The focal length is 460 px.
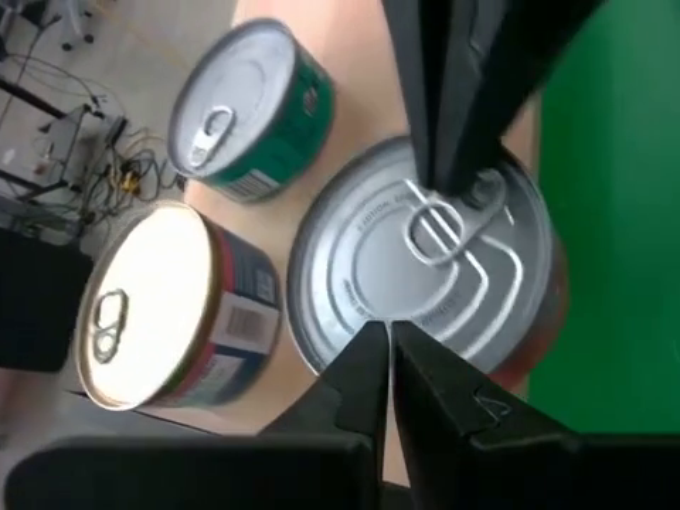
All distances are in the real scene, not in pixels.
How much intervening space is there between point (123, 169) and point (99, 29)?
157.0 cm

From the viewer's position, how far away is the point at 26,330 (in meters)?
2.061

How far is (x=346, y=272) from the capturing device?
14.6cm

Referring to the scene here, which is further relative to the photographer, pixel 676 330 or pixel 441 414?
pixel 676 330

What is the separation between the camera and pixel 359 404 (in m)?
0.065

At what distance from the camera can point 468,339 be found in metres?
0.117

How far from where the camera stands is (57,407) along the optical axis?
84.24 inches

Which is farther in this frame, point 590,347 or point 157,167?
point 157,167

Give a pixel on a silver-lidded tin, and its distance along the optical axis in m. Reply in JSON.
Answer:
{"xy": [371, 269], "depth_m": 0.141}

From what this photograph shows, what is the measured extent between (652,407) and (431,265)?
0.186 m

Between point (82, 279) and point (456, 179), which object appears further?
point (82, 279)

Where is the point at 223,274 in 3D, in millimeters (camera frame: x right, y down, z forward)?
(-43, 7, 170)

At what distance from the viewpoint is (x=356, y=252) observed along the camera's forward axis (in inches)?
5.75

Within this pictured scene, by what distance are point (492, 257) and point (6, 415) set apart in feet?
9.904

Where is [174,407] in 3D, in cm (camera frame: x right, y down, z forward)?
(-6.3, 5.8, 17.4)

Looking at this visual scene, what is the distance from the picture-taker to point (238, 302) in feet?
0.568

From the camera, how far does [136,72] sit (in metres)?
2.771

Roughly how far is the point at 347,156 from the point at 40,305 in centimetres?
235.7
